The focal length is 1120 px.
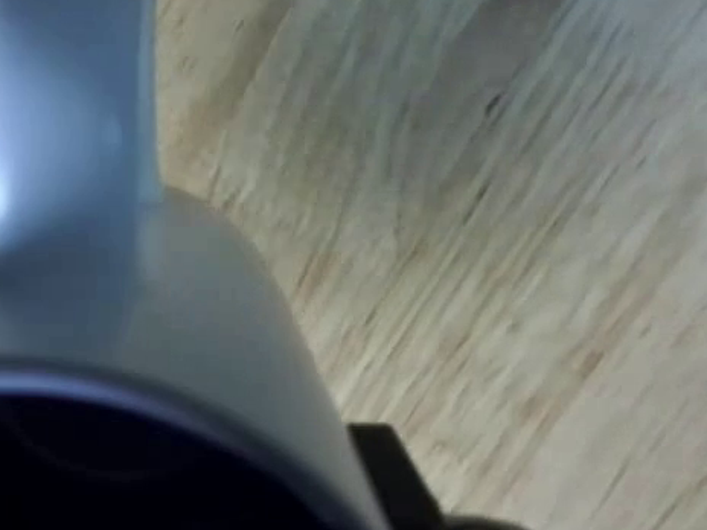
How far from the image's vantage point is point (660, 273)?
11.19 inches

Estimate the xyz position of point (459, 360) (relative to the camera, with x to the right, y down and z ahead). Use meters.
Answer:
(0.025, 0.024, 0.286)

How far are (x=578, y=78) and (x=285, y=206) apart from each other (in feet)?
0.229

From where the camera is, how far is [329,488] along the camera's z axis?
0.331 feet

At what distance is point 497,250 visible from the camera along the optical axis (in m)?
0.278

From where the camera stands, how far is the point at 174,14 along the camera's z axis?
0.831 ft

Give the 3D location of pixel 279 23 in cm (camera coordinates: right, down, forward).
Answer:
(-1.7, -5.4, 25.6)

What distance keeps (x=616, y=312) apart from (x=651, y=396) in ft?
0.081

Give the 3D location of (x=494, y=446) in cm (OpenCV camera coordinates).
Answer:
(3.5, 4.7, 29.5)

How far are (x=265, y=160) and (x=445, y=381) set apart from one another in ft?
0.238

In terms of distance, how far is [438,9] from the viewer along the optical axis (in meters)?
0.259

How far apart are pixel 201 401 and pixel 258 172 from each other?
17.4 centimetres

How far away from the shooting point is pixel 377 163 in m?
0.268

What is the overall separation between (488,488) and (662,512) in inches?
1.76

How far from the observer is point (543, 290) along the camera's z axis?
0.282 metres

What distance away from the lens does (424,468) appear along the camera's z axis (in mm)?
295

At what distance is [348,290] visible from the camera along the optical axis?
0.910 ft

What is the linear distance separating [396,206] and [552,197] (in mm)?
35
